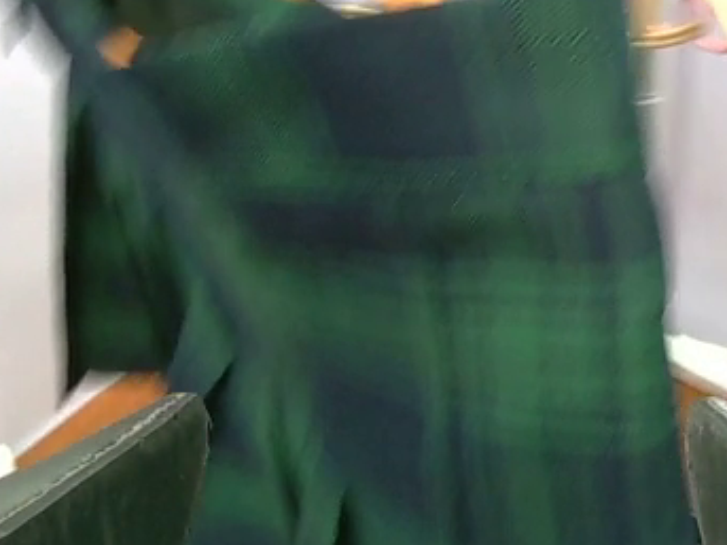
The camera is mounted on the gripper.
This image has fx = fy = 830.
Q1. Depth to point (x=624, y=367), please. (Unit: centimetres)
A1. Looks like 16.7 centimetres.

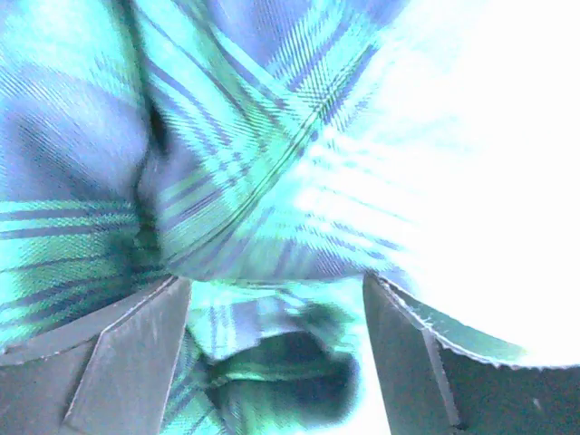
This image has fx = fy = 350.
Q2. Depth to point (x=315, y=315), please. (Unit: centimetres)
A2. Looks like 16.8 centimetres.

